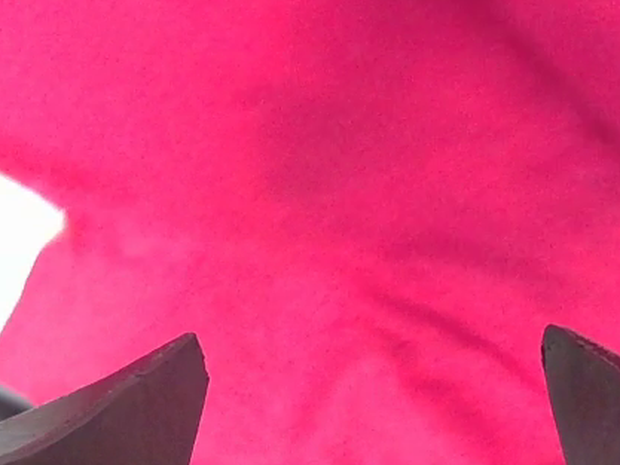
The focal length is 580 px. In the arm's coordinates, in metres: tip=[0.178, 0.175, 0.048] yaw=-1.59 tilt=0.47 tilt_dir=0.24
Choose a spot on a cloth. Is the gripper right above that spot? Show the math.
Cloth: at (359, 147)
Spot straight below the gripper: (389, 283)
Gap right in the picture ≈ -0.009 m
Gap up in the picture ≈ 0.042 m
Picture right, in the arm's axes = (cos(yaw), sin(yaw)) = (cos(-1.59), sin(-1.59)) = (-0.019, -1.000)
Picture up, in the arm's axes = (-sin(yaw), cos(yaw)) = (1.000, -0.019)
Move = gap right * picture right + gap up * picture up = -0.009 * (-0.019, -1.000) + 0.042 * (1.000, -0.019) = (0.042, 0.008) m
Target = tip + move = (0.178, 0.175) + (0.042, 0.008) = (0.220, 0.183) m
Distance to move = sqrt(0.042^2 + 0.008^2) = 0.043 m
Lined up (within 0.02 m)? 0.043 >= 0.02, so no
